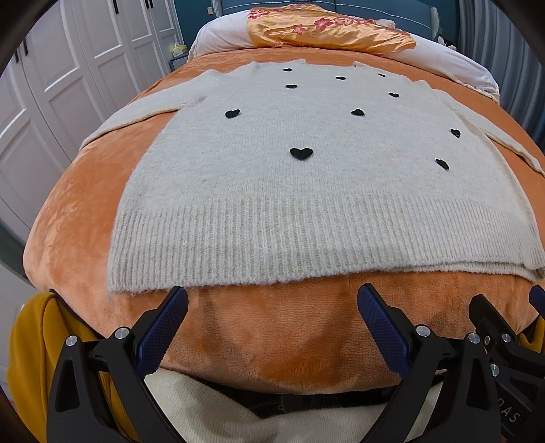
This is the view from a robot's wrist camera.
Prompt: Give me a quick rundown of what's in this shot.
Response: A cream knit sweater with small black hearts is spread out on a bed with an orange plush blanket. Pillows sit at the head of the bed, with white panelled doors on the left and a grey curtain on the right. Dark gripper jaws show along the bottom edge.

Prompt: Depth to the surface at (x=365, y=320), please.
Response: 9.4 cm.

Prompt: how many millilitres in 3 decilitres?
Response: 300 mL

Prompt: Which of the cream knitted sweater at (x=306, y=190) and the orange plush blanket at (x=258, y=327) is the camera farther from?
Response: The cream knitted sweater.

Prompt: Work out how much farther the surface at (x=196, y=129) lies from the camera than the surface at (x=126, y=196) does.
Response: 6.3 cm.

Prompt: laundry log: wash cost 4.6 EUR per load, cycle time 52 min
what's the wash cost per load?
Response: The wash costs 4.6 EUR per load.

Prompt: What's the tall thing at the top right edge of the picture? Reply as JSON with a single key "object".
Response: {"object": "grey curtain"}

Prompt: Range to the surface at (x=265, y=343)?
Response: 10.4 cm.

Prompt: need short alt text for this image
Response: Heart-dotted sweater laid flat on a bed

